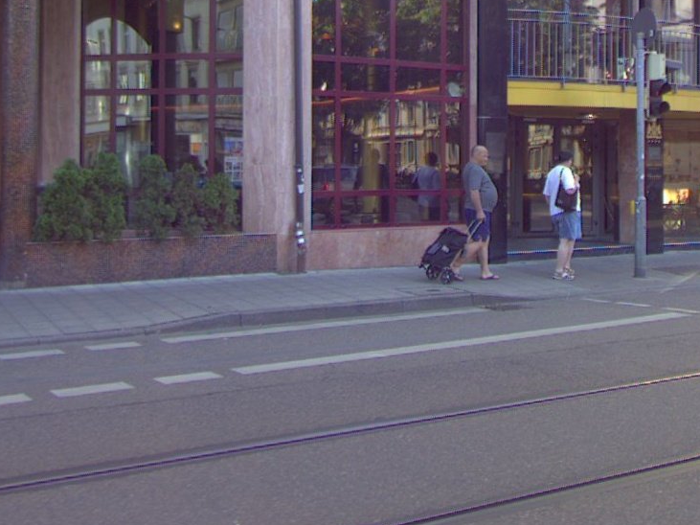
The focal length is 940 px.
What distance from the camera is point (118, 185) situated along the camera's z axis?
478 inches

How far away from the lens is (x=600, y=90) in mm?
14927

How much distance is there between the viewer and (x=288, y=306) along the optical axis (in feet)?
33.7

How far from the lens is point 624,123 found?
16.2m

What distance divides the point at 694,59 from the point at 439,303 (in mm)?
9390

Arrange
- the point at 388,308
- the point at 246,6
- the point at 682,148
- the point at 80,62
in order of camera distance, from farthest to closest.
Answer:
the point at 682,148, the point at 80,62, the point at 246,6, the point at 388,308

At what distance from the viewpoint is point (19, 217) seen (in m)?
11.3

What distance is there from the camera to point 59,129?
523 inches

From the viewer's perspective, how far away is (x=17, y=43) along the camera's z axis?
10998 mm

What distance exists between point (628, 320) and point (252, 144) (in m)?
5.78

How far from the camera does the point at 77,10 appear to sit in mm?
13457

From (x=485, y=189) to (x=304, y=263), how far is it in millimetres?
2663

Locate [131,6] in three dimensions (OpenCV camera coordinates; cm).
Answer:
(-439, -495, 1871)

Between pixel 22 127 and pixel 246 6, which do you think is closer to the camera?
pixel 22 127

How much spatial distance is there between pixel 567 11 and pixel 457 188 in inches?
187

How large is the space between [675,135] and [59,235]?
15.8 metres

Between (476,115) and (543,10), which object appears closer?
(476,115)

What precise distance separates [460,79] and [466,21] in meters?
0.86

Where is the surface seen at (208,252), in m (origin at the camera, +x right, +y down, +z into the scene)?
(-1.84, -0.15, 12.40)

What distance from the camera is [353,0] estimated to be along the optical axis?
17352mm

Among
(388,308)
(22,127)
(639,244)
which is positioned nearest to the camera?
(388,308)

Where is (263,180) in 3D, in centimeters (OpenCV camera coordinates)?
(-116, -107, 1277)

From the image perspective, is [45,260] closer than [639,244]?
Yes
